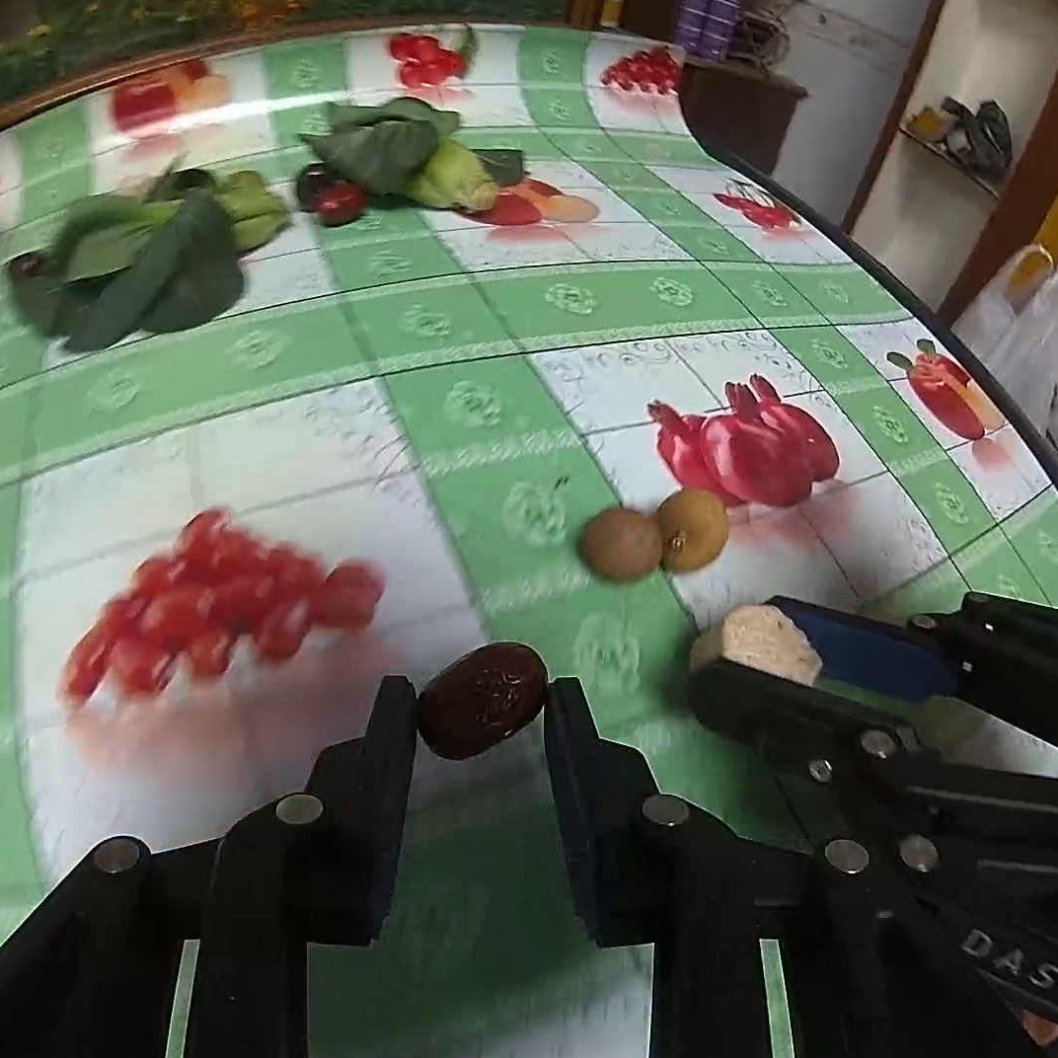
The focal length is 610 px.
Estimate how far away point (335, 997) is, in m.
0.11
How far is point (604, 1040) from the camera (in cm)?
10.7
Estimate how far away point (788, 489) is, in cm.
20.6
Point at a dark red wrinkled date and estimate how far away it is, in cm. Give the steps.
Location: (487, 694)
Opposite edges: (459, 660), (506, 738)
Span in the image = √((506 - 459)² + (738 - 660)²) = 91 px
True span ≈ 1.8 cm
Distance from the camera = focal length × true span / span in the image = 610 × 1.8 / 91 = 12.1 cm
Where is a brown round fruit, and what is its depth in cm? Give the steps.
Location: (695, 525)
Opposite edges: (688, 489), (699, 568)
Span in the image = √((699 - 688)² + (568 - 489)²) = 80 px
True span ≈ 2.3 cm
Distance from the camera = focal length × true span / span in the image = 610 × 2.3 / 80 = 17.5 cm
